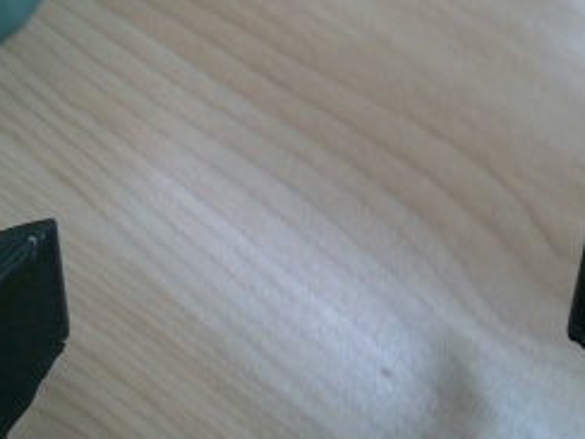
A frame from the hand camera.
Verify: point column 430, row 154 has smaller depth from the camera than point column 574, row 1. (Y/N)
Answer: Y.
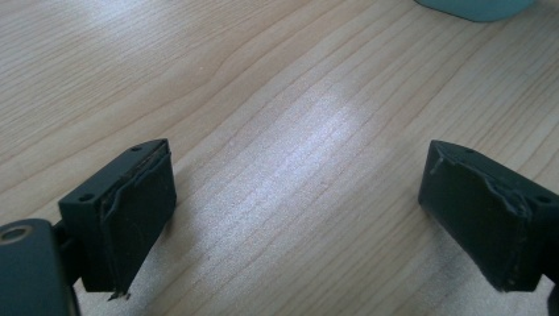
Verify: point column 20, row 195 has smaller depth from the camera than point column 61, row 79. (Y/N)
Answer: Y.
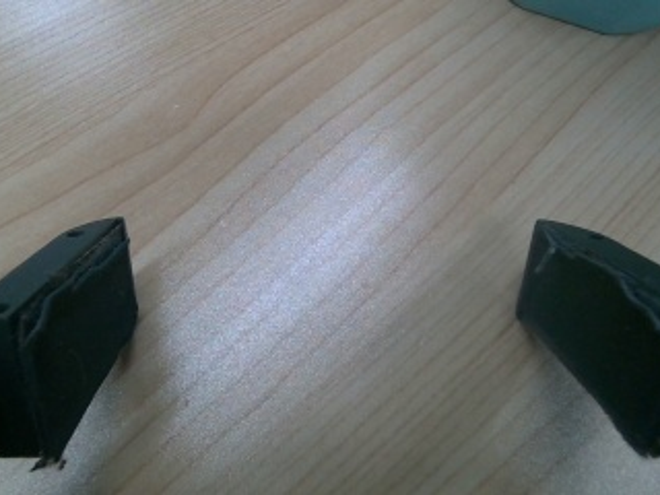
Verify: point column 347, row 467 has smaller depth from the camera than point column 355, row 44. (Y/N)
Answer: Y.
